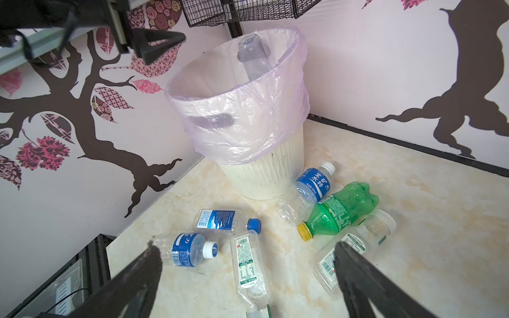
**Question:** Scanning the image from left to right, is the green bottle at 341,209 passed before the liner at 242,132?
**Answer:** No.

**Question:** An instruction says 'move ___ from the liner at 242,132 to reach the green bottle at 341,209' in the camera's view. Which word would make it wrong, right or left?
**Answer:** Left.

